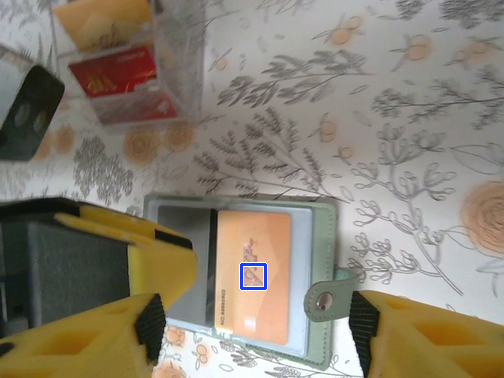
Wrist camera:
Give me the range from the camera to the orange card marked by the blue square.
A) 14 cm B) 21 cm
B)

